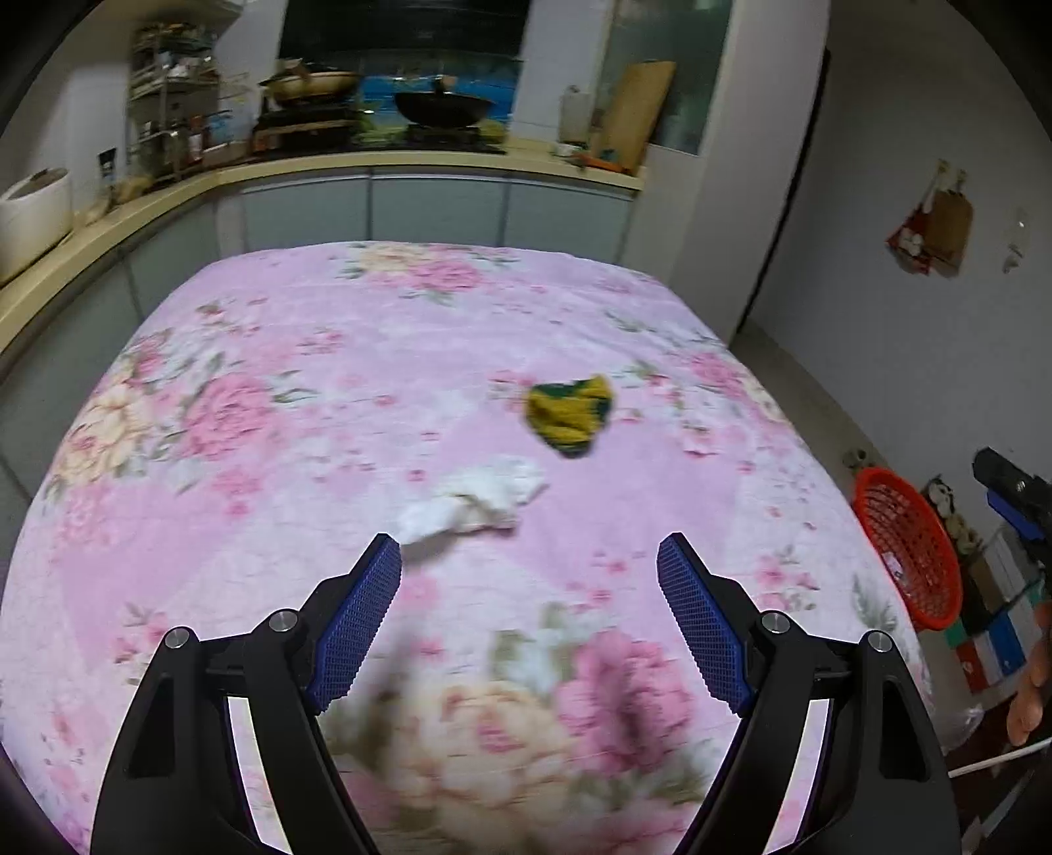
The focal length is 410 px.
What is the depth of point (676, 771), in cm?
11.9
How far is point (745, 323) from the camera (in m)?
2.284
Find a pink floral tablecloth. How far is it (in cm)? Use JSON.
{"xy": [329, 408], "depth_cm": 24.5}
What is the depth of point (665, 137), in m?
0.852
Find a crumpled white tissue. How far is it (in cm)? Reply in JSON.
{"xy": [477, 500], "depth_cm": 21.6}
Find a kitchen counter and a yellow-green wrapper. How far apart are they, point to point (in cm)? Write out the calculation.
Kitchen counter: pixel (296, 165), depth ≈ 72.7 cm
Yellow-green wrapper: pixel (571, 415), depth ≈ 24.2 cm
Gap in the image plane ≈ 90.0 cm
Depth gap = 72.7 - 24.2 = 48.5 cm
Total distance = sqrt(gap in the image plane^2 + depth gap^2) = sqrt(90.0^2 + 48.5^2) = 102.2 cm
